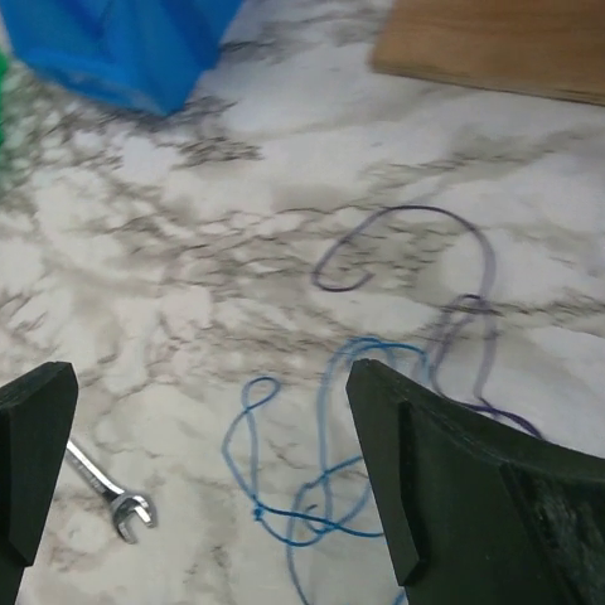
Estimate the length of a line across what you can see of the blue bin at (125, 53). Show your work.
True span ≈ 16.5 cm
Edge pixels: (18, 57), (217, 57)
Span in pixels = 217 - 18 = 199 px
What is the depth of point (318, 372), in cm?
29.9
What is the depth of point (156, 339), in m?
0.347
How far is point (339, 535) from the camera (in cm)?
27.0
